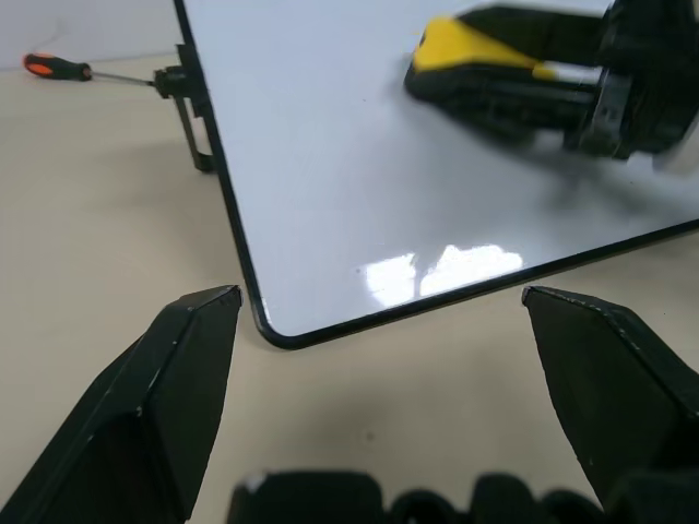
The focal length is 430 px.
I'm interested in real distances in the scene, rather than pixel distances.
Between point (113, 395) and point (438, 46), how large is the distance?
185 millimetres

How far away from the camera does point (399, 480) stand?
0.420ft

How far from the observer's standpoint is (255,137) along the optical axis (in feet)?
0.603

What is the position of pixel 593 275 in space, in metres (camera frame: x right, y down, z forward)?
(0.116, 0.005, 0.204)

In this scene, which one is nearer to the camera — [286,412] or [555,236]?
[286,412]

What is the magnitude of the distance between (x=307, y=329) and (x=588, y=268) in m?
0.139

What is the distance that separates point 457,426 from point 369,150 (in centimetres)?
11.9

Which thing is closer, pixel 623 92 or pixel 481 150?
pixel 623 92

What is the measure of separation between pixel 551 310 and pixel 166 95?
0.569 ft

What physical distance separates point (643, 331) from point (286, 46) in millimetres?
187

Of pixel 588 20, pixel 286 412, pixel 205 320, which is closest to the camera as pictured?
pixel 205 320

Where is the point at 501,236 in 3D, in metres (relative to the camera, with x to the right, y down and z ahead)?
(0.067, -0.012, 0.192)

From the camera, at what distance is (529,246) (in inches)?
7.57

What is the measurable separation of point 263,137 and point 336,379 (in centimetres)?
10.5

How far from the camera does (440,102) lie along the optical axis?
19.9cm

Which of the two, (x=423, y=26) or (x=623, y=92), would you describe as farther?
(x=423, y=26)

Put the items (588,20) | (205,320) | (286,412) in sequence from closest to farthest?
1. (205,320)
2. (286,412)
3. (588,20)

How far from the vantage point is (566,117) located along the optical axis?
17.2 centimetres

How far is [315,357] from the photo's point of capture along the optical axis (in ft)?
0.540

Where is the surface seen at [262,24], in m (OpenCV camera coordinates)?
(-0.041, -0.112, 0.200)

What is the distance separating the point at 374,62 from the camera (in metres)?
0.206

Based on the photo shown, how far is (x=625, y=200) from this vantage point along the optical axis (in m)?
0.207

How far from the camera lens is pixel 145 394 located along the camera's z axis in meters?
0.060
